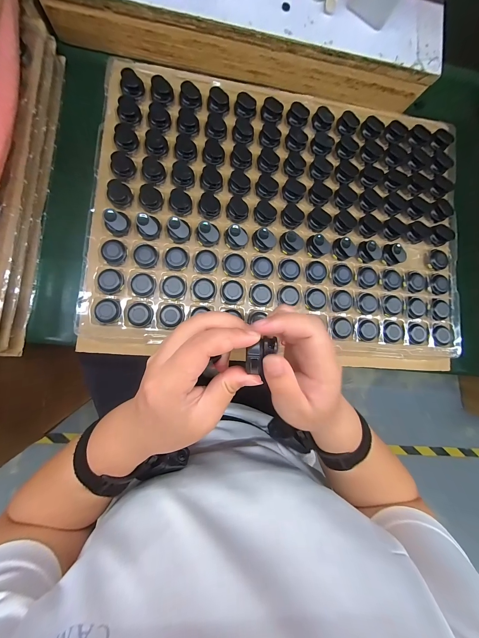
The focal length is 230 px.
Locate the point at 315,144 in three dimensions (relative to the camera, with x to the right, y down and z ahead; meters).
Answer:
(0.105, -0.248, 0.312)

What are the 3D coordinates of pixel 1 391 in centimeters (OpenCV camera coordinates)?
(-46.2, 13.6, 43.7)

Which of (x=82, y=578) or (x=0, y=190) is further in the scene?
(x=0, y=190)

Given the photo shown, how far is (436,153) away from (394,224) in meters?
0.14

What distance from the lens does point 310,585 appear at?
0.598 ft

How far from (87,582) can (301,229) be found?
1.269 feet

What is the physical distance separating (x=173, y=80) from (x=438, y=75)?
0.35 m

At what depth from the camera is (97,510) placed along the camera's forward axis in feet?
0.80

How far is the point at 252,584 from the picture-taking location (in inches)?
7.05

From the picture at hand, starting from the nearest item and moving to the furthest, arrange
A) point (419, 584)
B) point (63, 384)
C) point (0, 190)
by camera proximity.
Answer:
point (419, 584) < point (0, 190) < point (63, 384)

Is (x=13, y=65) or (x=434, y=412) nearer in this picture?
(x=13, y=65)

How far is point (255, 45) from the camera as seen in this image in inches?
10.24

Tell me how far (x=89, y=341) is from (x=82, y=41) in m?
0.38

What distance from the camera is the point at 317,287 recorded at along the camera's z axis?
1.054 ft

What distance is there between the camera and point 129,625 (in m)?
0.16

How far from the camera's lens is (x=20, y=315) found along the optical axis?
253mm

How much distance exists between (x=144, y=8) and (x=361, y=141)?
1.026ft

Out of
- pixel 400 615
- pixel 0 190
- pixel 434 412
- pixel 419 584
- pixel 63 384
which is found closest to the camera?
pixel 400 615

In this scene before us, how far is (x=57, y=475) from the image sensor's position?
24.2 centimetres

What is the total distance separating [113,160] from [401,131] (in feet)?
1.33

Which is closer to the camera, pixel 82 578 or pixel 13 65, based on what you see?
pixel 82 578

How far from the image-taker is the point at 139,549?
0.19 m

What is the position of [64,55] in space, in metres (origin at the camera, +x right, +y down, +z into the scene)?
(-0.225, -0.341, 0.257)
